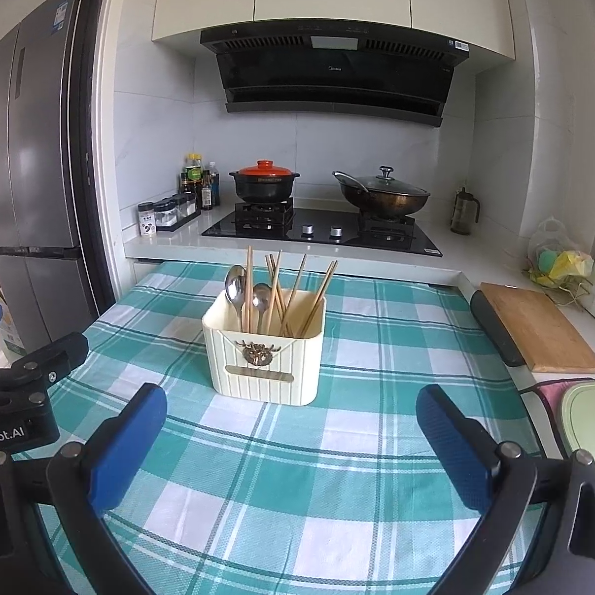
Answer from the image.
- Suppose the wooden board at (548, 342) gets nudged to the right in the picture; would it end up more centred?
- no
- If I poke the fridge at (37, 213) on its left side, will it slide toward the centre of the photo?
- yes
